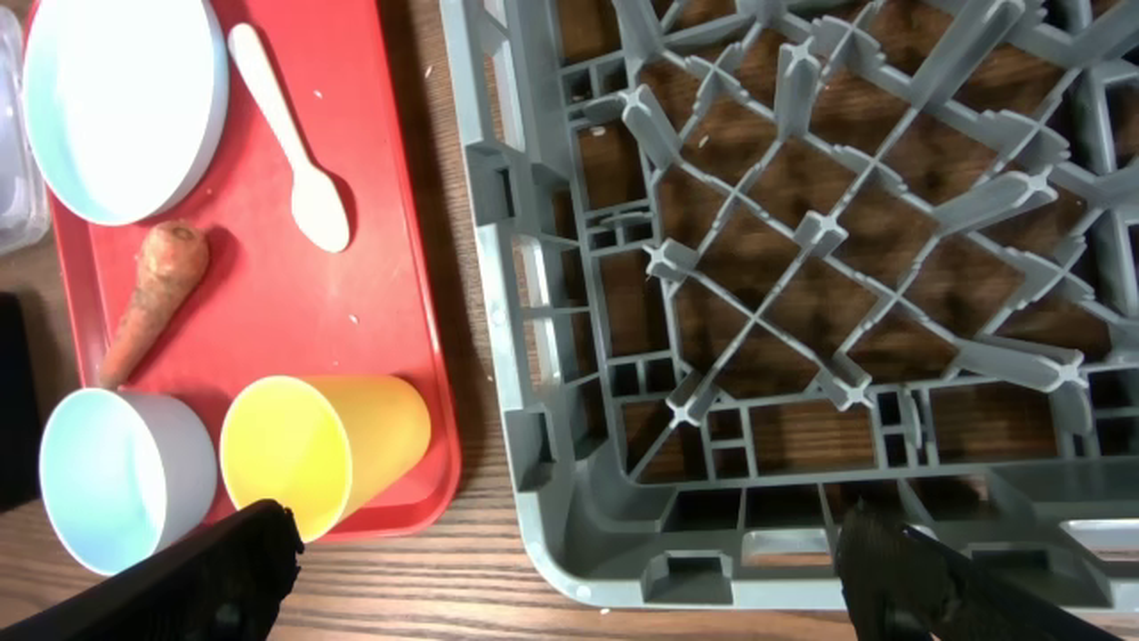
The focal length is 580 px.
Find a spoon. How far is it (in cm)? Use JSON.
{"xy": [317, 207], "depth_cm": 34.2}
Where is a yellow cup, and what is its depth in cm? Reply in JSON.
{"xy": [287, 444], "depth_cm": 29.3}
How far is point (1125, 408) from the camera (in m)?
0.21
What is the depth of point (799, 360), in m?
0.26
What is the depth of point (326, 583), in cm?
36.0
